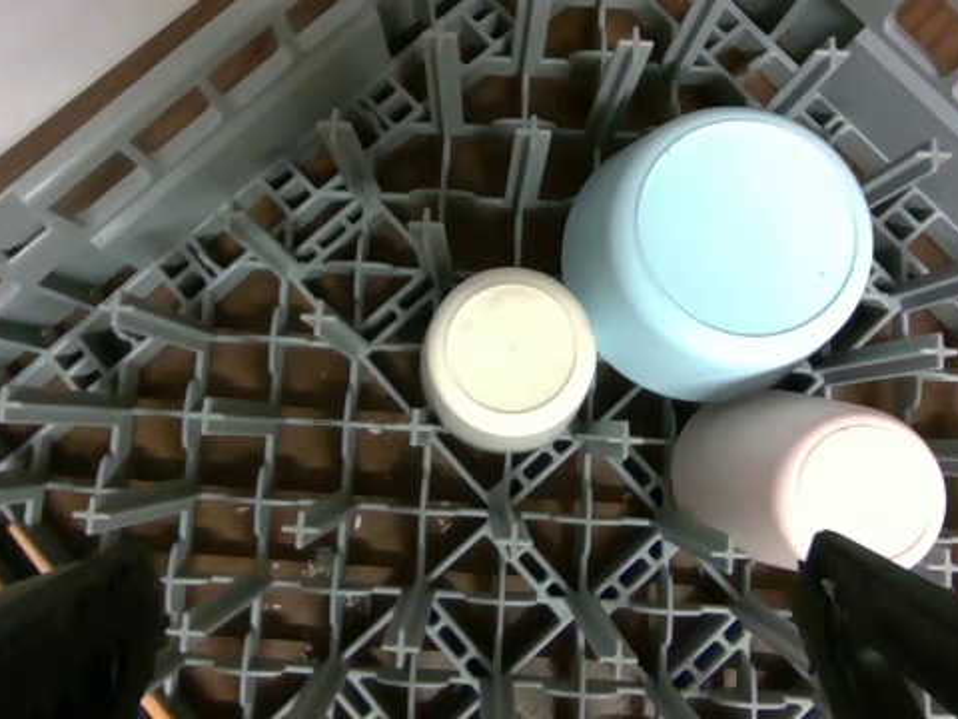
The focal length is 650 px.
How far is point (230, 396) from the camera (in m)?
0.325
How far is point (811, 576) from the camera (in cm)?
9.3
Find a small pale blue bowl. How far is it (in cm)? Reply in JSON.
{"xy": [719, 222], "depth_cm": 23.2}
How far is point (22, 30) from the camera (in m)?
0.297
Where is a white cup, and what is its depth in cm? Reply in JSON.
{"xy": [799, 466], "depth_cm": 22.0}
